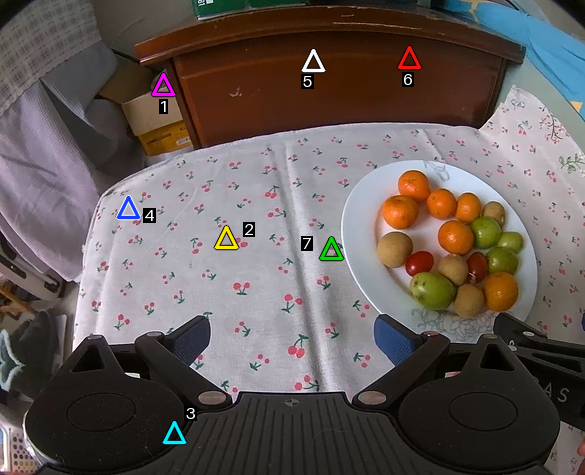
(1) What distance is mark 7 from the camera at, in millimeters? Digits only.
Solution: 231
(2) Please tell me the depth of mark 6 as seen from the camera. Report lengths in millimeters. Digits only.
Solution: 238
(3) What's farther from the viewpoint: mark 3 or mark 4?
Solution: mark 4
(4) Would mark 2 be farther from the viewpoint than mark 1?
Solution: Nope.
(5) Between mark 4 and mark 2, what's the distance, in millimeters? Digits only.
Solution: 146
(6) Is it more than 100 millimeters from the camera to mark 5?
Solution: Yep.
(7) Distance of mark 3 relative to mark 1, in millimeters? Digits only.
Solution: 633
